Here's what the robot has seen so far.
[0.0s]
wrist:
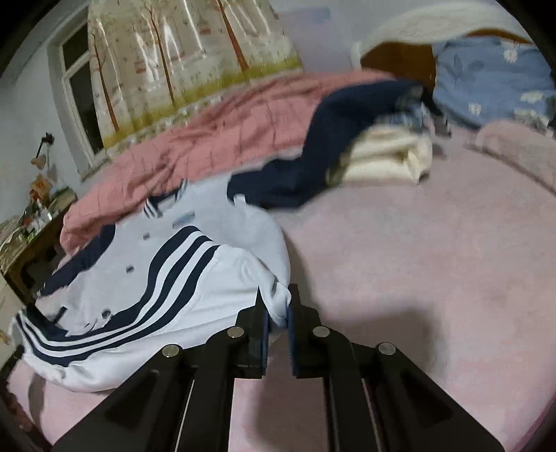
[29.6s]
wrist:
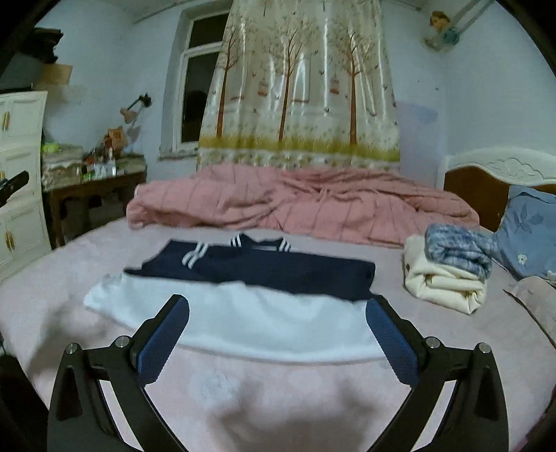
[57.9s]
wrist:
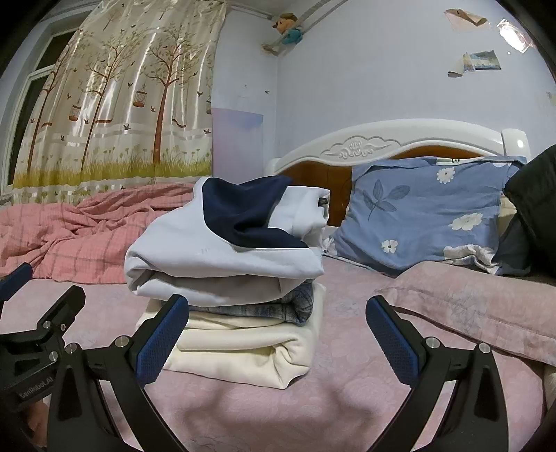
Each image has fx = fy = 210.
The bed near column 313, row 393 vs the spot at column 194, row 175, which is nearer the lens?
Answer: The bed near column 313, row 393, it seems.
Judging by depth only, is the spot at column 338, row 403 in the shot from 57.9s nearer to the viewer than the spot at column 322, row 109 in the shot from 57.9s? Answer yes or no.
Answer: yes
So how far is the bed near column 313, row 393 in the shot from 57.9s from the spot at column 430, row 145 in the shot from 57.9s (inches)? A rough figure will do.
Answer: approx 30 inches
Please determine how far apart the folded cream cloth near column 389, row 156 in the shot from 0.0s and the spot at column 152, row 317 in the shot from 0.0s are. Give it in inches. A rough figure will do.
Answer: Best guess: 16 inches.
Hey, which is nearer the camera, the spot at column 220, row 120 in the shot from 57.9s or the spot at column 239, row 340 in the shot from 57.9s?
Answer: the spot at column 239, row 340 in the shot from 57.9s
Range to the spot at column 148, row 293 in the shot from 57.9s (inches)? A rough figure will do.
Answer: 8 inches, roughly.
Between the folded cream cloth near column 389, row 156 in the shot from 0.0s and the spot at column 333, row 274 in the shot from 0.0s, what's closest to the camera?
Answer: The spot at column 333, row 274 in the shot from 0.0s, it seems.
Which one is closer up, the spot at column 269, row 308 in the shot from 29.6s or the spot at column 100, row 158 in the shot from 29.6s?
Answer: The spot at column 269, row 308 in the shot from 29.6s is nearer.
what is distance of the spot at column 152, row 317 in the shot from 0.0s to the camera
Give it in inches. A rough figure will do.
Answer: Estimated at 8 inches.
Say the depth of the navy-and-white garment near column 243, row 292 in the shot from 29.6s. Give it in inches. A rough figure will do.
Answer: Roughly 15 inches from the viewpoint.
